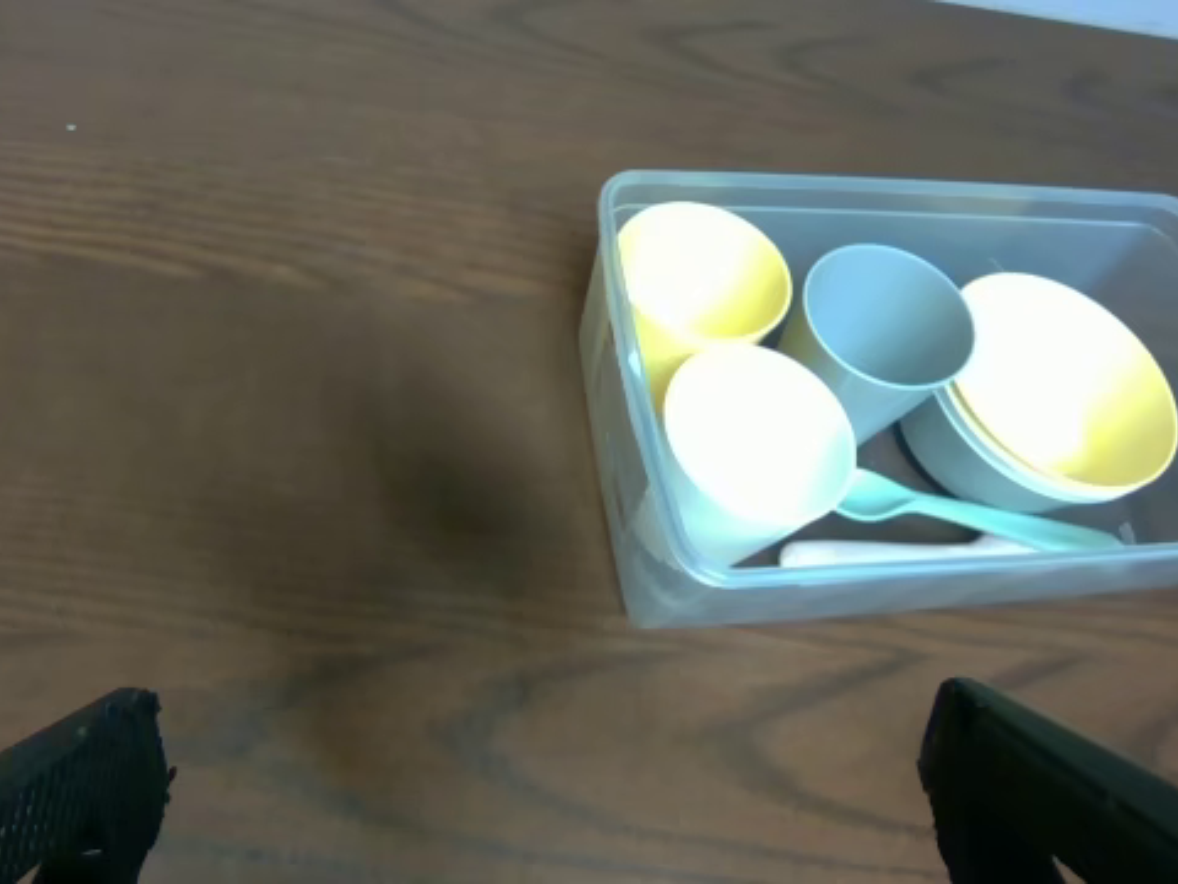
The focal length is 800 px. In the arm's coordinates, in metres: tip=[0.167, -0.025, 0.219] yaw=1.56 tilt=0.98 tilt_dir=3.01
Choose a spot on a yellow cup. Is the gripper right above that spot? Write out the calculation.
Yellow cup: at (705, 271)
Spot straight below the gripper: (413, 838)
Gap right in the picture ≈ 0.109 m
Gap up in the picture ≈ 0.228 m
Picture right, in the arm's axes = (cos(yaw), sin(yaw)) = (cos(1.56), sin(1.56)) = (0.011, 1.000)
Picture up, in the arm's axes = (-sin(yaw), cos(yaw)) = (-1.000, 0.011)
Move = gap right * picture right + gap up * picture up = 0.109 * (0.011, 1.000) + 0.228 * (-1.000, 0.011) = (-0.227, 0.112) m
Goal = tip + move = (0.167, -0.025) + (-0.227, 0.112) = (-0.060, 0.087) m
Distance to move = sqrt((-0.227)^2 + 0.112^2) = 0.253 m
Lined up (within 0.02 m)? 0.253 >= 0.02, so no
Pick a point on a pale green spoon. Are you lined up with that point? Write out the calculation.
Pale green spoon: at (879, 499)
Spot straight below the gripper: (413, 838)
Gap right in the picture ≈ 0.210 m
Gap up in the picture ≈ 0.149 m
Picture right, in the arm's axes = (cos(yaw), sin(yaw)) = (cos(1.56), sin(1.56)) = (0.011, 1.000)
Picture up, in the arm's axes = (-sin(yaw), cos(yaw)) = (-1.000, 0.011)
Move = gap right * picture right + gap up * picture up = 0.210 * (0.011, 1.000) + 0.149 * (-1.000, 0.011) = (-0.147, 0.212) m
Goal = tip + move = (0.167, -0.025) + (-0.147, 0.212) = (0.020, 0.187) m
Distance to move = sqrt((-0.147)^2 + 0.212^2) = 0.258 m
Lined up (within 0.02 m)? 0.258 >= 0.02, so no
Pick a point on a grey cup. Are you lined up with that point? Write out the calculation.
Grey cup: at (879, 330)
Spot straight below the gripper: (413, 838)
Gap right in the picture ≈ 0.194 m
Gap up in the picture ≈ 0.211 m
Picture right, in the arm's axes = (cos(yaw), sin(yaw)) = (cos(1.56), sin(1.56)) = (0.011, 1.000)
Picture up, in the arm's axes = (-sin(yaw), cos(yaw)) = (-1.000, 0.011)
Move = gap right * picture right + gap up * picture up = 0.194 * (0.011, 1.000) + 0.211 * (-1.000, 0.011) = (-0.209, 0.196) m
Goal = tip + move = (0.167, -0.025) + (-0.209, 0.196) = (-0.042, 0.171) m
Distance to move = sqrt((-0.209)^2 + 0.196^2) = 0.287 m
Lined up (within 0.02 m)? 0.287 >= 0.02, so no
